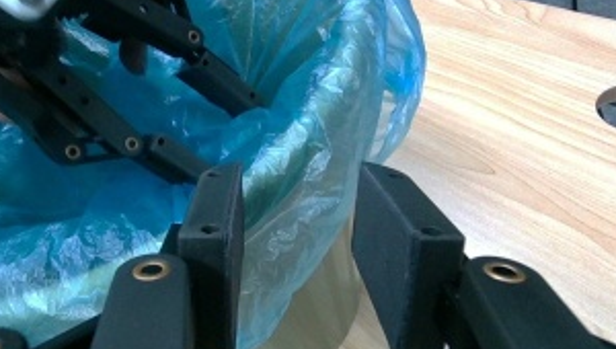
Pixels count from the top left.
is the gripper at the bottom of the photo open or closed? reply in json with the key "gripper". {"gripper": "open"}
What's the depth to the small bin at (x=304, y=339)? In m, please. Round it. 0.24
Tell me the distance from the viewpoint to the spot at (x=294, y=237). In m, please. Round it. 0.13
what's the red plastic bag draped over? the plastic bag is actually blue, and it's draped over the rim of a bin-like container.
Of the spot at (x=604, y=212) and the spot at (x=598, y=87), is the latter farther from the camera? Yes.
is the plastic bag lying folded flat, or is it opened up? it's opened up, with its edge draped over the rim of a container.
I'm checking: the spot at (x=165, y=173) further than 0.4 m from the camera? No.
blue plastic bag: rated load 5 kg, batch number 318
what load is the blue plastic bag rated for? the blue plastic bag is rated for 5 kg.
